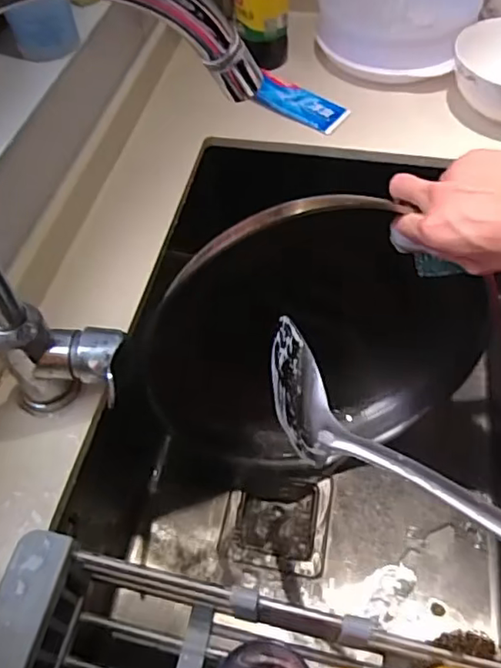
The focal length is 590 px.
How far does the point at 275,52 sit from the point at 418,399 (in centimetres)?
49.9

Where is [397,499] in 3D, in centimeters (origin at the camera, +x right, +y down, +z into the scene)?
(16.5, 18.2, 68.4)

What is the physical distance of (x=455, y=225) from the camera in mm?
414

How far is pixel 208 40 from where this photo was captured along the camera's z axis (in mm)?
288

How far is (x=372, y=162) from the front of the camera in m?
0.68

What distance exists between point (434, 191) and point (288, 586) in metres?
0.43

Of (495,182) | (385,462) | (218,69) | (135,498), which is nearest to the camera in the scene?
(218,69)

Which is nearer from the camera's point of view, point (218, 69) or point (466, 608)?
point (218, 69)

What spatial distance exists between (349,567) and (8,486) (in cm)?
36.6

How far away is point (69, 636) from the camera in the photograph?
0.47 metres

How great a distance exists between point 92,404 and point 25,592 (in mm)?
144

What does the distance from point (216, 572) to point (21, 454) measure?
266mm

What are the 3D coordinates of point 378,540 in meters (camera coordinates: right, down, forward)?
(0.138, 0.221, 0.664)

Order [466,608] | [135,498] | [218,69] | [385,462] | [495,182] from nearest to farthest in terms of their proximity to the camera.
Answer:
[218,69] → [385,462] → [495,182] → [466,608] → [135,498]

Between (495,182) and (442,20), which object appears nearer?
(495,182)

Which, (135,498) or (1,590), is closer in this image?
(1,590)

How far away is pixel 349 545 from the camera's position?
66.3 cm

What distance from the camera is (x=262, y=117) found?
0.70 m

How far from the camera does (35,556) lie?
1.440ft

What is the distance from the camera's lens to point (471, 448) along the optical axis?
710mm

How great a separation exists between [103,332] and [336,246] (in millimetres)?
254

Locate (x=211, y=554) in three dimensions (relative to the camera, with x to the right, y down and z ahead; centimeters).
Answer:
(-4.3, 23.6, 66.2)

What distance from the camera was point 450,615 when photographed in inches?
24.34
